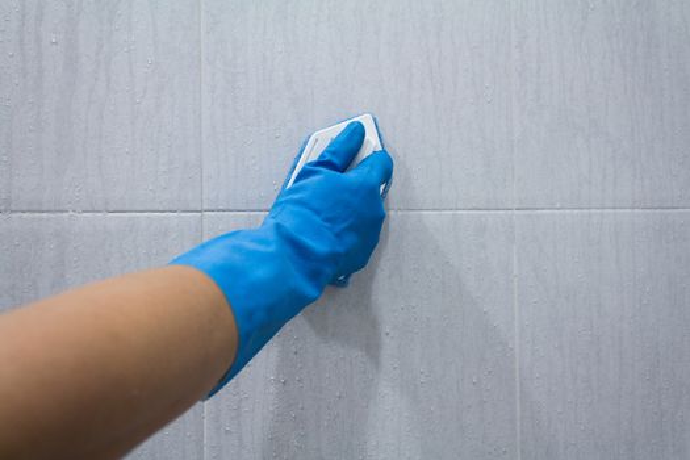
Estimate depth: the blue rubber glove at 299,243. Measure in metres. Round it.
0.43 m
